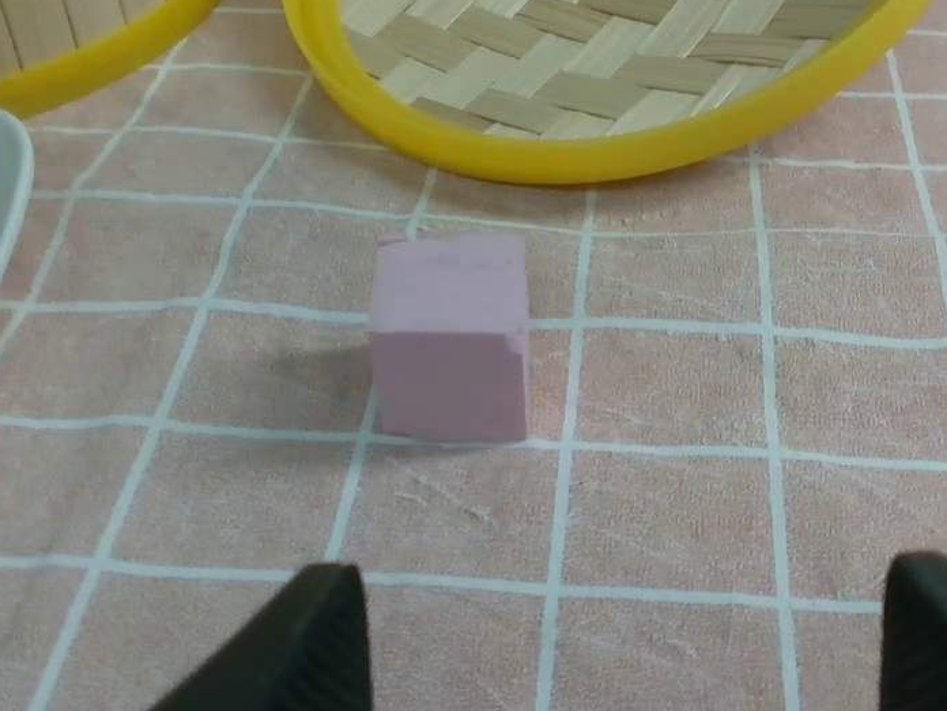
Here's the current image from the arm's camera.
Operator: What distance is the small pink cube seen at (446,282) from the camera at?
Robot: Maybe 276 millimetres.
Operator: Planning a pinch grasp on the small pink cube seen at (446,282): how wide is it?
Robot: I'd say 34 millimetres.
